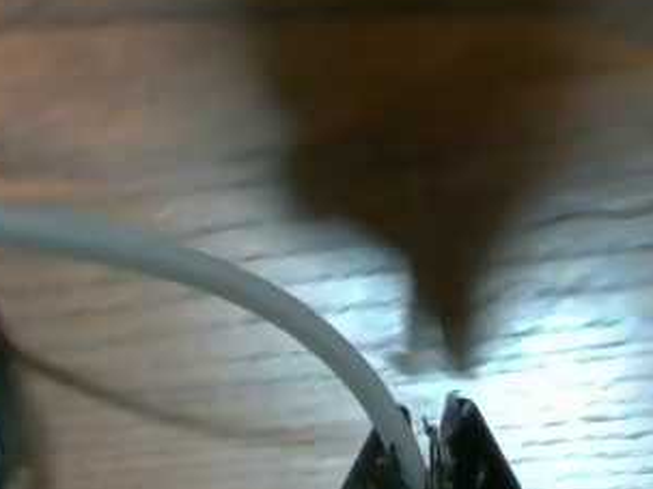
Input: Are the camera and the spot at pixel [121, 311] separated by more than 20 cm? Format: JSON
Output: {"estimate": false}
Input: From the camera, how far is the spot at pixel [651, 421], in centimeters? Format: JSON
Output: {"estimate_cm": 10.2}
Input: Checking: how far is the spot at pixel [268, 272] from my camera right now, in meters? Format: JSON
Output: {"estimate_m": 0.103}
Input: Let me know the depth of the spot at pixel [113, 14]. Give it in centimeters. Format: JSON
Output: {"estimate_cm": 8.8}
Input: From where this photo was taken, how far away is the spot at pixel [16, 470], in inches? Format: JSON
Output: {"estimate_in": 5.4}
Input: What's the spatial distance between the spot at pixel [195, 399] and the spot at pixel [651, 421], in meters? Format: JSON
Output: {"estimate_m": 0.073}
